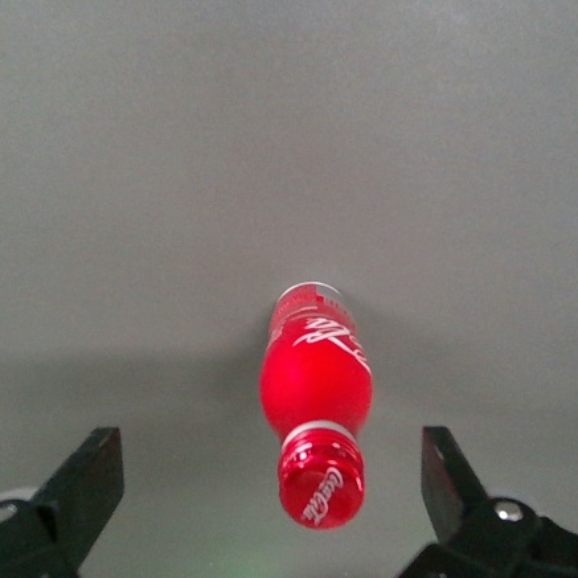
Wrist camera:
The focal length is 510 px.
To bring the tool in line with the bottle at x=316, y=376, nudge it right.
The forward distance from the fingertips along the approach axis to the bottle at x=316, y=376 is 0.05 m.
